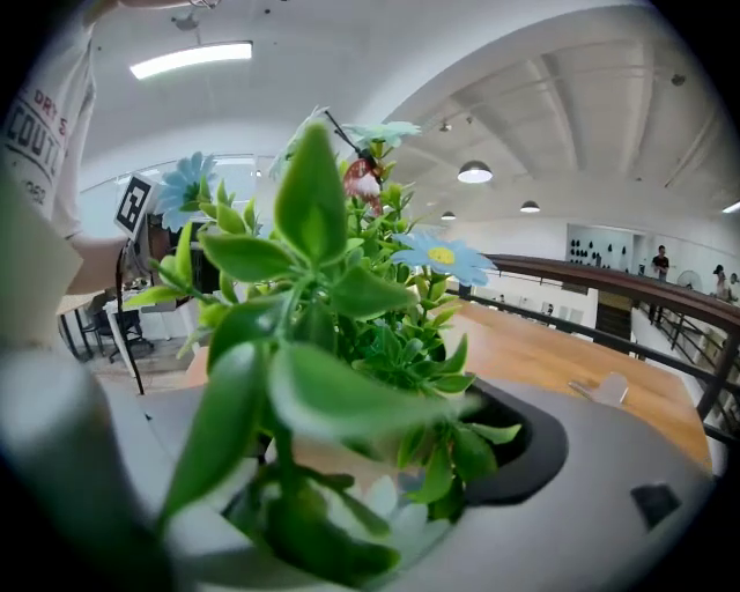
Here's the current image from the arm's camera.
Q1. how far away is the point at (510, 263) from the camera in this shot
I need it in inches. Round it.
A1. around 25 inches

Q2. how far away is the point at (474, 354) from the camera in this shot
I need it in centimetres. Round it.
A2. around 37 centimetres

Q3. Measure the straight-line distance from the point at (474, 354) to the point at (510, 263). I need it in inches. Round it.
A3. around 20 inches

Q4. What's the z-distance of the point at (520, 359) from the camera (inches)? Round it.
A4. around 13 inches

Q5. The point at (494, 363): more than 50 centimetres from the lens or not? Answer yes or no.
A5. no

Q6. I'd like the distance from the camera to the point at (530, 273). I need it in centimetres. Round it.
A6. around 56 centimetres

